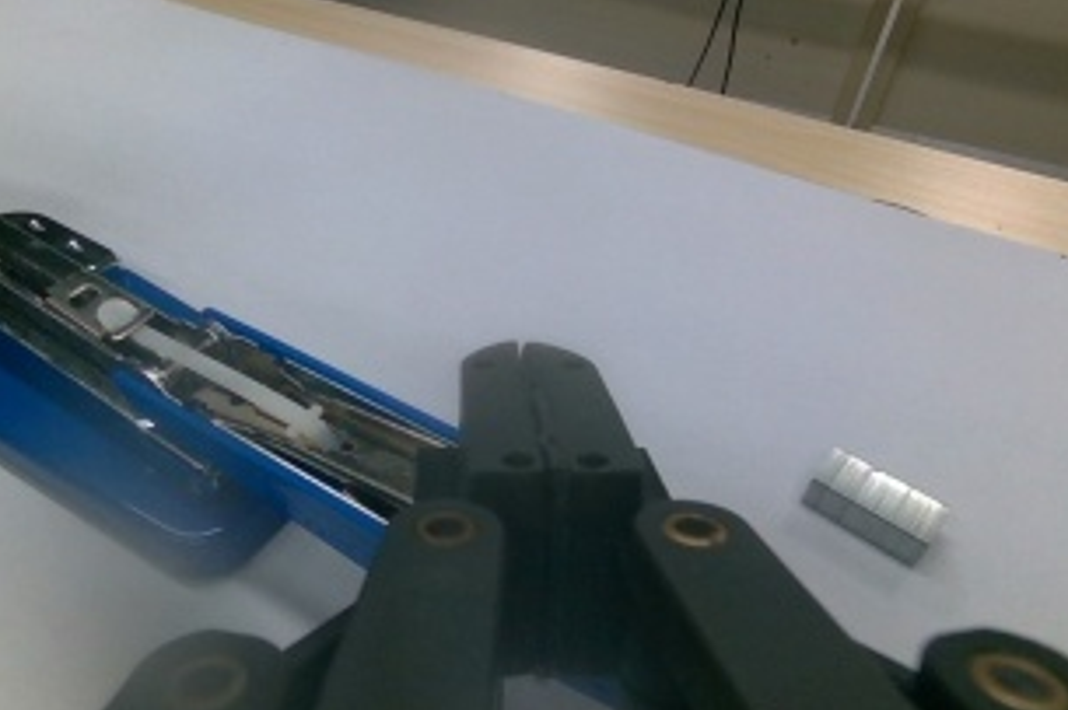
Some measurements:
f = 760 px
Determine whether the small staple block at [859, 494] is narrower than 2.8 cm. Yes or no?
yes
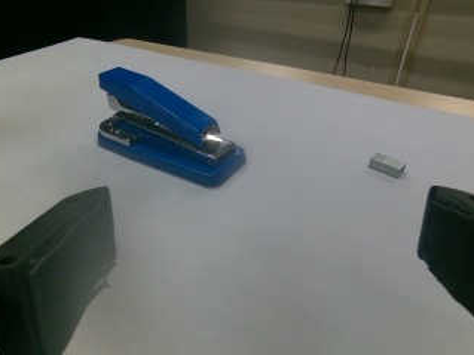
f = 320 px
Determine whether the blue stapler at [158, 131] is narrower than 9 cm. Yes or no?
yes
